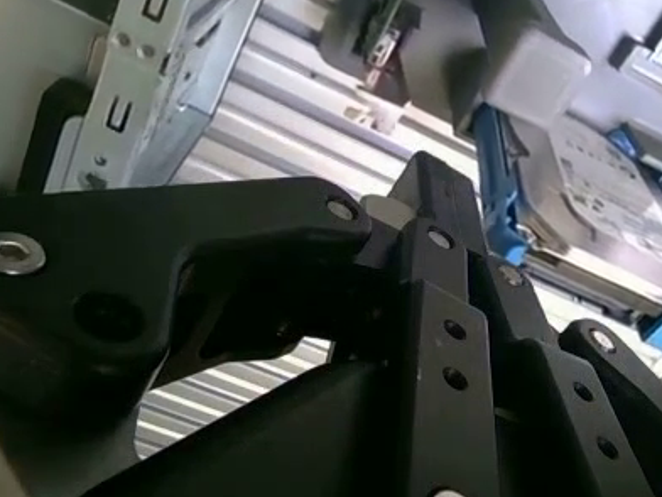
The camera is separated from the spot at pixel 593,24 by 32.3 cm.
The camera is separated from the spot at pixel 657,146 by 34.1 cm.
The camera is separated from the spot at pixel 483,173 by 28.0 cm.
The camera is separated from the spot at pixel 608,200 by 28.4 cm.
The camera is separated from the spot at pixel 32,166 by 21.8 cm.
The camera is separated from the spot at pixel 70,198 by 8.7 cm.
